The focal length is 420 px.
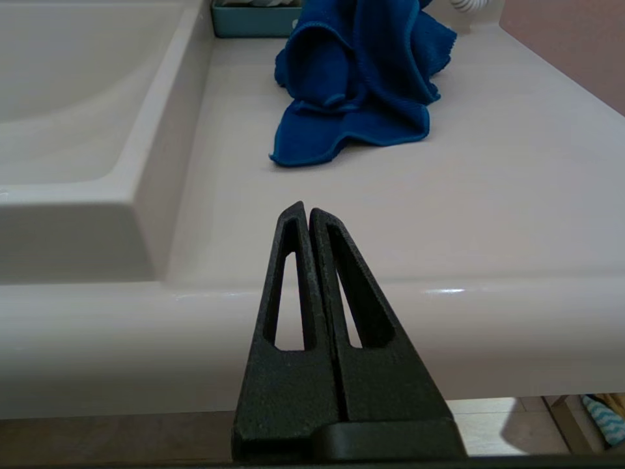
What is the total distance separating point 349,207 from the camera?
0.267 meters

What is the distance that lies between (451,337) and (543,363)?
60 mm

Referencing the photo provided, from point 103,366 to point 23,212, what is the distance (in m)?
0.083

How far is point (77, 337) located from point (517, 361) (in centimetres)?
22.9

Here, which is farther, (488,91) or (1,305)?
(488,91)

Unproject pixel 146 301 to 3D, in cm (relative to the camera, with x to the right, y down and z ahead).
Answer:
(-8.4, 3.4, 20.6)

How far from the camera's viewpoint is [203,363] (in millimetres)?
205

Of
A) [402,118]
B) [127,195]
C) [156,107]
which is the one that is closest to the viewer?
[127,195]

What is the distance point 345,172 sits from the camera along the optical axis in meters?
0.294

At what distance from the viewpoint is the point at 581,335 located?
0.230 meters

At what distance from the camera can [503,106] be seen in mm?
371

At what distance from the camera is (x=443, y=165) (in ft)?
1.000

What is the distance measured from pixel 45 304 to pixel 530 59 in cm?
48.5

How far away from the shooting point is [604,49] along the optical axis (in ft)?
1.850

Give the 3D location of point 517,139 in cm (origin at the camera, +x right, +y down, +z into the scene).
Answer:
(15.7, -7.3, 33.3)

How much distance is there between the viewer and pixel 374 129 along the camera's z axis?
32.4 centimetres

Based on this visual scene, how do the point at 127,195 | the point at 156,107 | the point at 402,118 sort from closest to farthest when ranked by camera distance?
the point at 127,195
the point at 156,107
the point at 402,118

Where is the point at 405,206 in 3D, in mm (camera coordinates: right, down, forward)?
(59, -18, 271)

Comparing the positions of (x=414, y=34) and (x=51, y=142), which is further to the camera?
(x=51, y=142)

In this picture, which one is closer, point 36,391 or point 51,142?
point 36,391

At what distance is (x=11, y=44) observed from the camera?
408 mm

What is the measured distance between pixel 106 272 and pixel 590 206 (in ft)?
0.968

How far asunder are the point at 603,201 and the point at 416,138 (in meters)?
0.127
